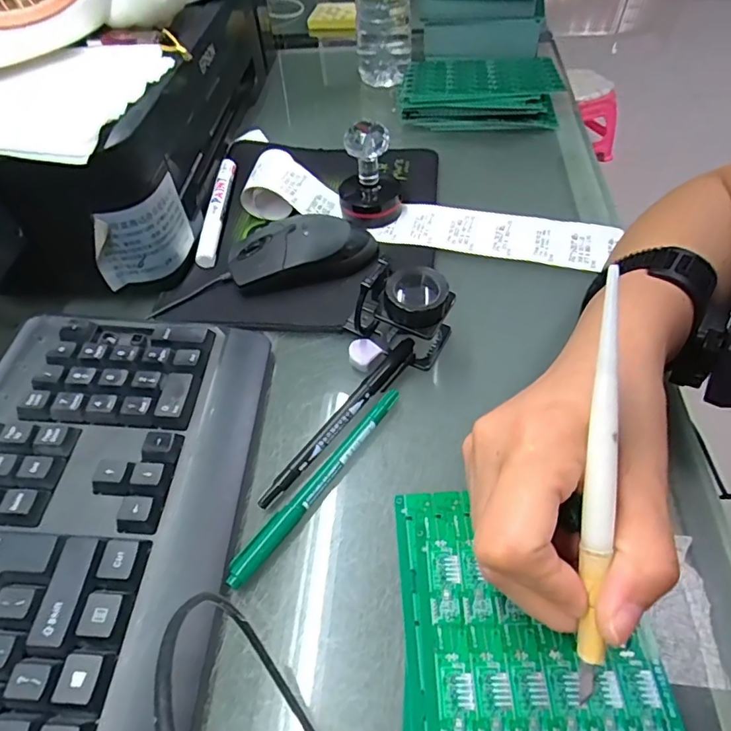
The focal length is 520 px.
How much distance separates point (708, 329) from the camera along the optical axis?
27.5 centimetres

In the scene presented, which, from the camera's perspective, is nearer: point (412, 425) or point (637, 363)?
point (637, 363)

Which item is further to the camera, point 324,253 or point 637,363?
point 324,253

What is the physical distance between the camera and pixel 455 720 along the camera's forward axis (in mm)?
184

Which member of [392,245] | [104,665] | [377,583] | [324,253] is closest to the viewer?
[104,665]

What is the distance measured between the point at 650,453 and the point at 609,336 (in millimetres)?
50

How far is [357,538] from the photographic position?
271mm

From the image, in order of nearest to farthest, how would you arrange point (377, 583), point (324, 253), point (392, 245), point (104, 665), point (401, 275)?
1. point (104, 665)
2. point (377, 583)
3. point (401, 275)
4. point (324, 253)
5. point (392, 245)

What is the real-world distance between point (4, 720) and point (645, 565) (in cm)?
24.3

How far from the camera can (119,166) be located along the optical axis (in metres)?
0.329

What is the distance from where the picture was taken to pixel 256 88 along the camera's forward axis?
1.923 ft

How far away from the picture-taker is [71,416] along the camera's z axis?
290 millimetres

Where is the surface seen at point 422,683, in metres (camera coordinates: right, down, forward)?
(0.021, 0.118, 0.193)

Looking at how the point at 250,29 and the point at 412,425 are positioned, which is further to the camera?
the point at 250,29

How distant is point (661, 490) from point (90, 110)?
37.9 cm

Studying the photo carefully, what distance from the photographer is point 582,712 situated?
0.600ft

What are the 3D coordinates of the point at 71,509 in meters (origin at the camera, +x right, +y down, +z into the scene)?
(-0.147, 0.072, 0.259)

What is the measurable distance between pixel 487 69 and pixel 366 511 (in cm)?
49.5

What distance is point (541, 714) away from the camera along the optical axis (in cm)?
18.3

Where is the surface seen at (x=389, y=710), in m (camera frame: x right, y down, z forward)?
(0.010, 0.147, 0.221)

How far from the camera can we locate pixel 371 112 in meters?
0.627

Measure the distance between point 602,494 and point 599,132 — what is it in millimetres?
1837

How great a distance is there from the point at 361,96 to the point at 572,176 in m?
0.275
